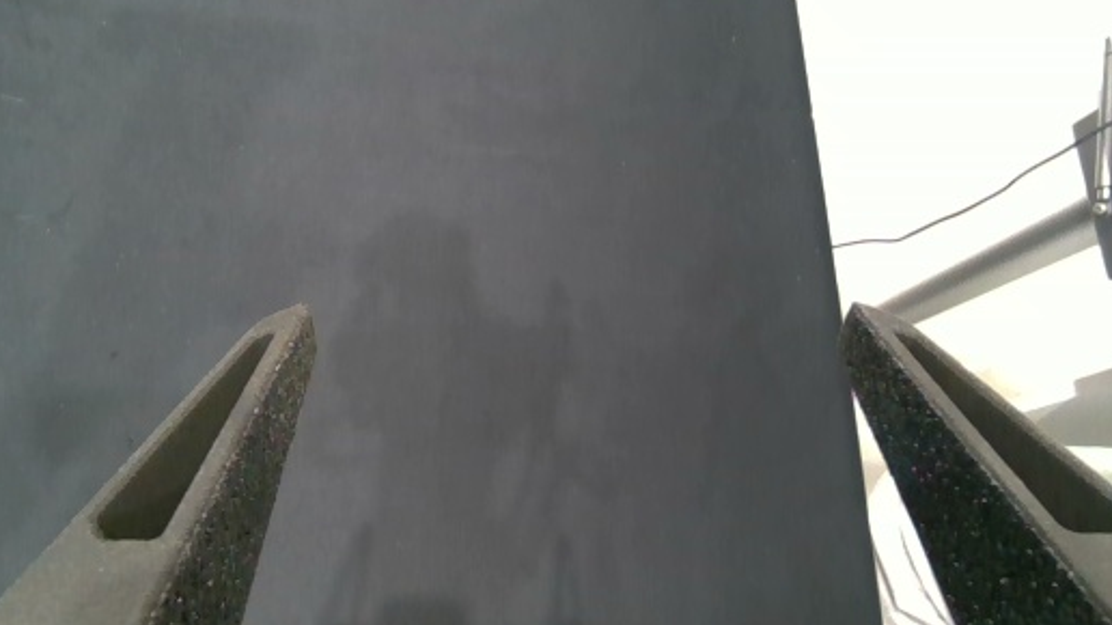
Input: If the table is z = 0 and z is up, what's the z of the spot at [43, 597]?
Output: 28.0cm
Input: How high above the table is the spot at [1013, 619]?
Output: 28.6cm
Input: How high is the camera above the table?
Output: 36.1cm
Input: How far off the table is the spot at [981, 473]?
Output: 28.5cm
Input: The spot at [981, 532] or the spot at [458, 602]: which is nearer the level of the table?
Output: the spot at [458, 602]
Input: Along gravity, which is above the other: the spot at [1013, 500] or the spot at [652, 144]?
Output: the spot at [1013, 500]
